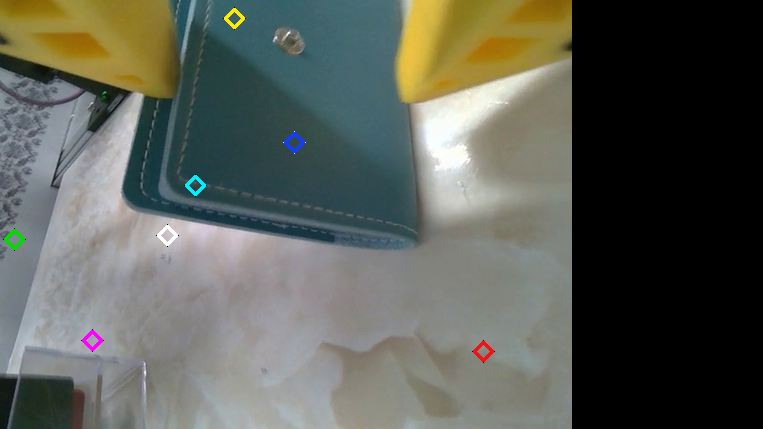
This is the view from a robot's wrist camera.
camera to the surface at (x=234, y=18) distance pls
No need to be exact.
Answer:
I'd estimate 96 mm.
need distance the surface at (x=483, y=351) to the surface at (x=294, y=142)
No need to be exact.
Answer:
Approximately 70 mm.
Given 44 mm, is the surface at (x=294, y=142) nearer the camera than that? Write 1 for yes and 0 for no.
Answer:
0
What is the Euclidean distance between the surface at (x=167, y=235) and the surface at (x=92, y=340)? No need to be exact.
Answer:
Roughly 124 mm in a straight line.
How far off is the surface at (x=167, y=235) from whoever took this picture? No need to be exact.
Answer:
230 mm from the camera.
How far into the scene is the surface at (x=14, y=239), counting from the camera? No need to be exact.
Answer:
Approximately 576 mm.
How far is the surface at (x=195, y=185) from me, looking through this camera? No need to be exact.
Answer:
About 77 mm from the camera.
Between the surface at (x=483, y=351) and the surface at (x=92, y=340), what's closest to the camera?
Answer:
Looks like the surface at (x=483, y=351).
